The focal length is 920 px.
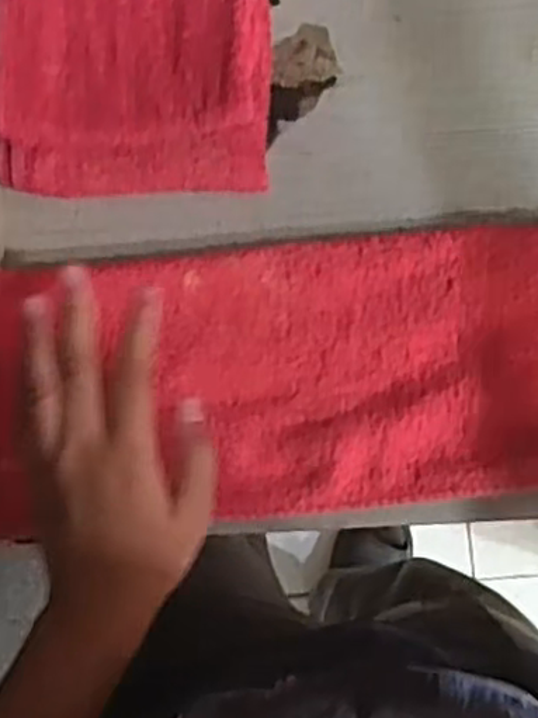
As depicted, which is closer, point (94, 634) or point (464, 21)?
point (94, 634)

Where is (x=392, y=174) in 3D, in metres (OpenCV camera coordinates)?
(0.066, -0.099, 0.490)

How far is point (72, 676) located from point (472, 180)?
315mm

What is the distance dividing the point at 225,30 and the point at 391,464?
23.2cm

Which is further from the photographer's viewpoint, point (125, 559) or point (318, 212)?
point (318, 212)

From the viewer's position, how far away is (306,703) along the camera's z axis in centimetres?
35.4

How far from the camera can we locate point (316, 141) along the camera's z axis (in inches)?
19.44

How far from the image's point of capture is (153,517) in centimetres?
41.4

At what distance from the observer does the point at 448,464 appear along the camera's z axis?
1.524 feet

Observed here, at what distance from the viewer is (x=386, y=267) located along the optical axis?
47.3 centimetres

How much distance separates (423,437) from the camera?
46.6 cm

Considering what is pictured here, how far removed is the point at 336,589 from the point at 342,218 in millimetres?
707

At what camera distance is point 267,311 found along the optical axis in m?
0.48

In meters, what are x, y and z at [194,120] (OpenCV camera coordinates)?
(-0.037, -0.119, 0.460)

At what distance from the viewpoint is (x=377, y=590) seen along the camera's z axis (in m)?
1.02

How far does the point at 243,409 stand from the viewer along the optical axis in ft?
1.56

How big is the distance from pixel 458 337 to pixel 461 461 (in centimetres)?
6.4

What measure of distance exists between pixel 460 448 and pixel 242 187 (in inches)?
6.95

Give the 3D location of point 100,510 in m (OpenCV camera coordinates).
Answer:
(-0.075, 0.067, 0.409)

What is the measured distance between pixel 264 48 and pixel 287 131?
0.144 feet
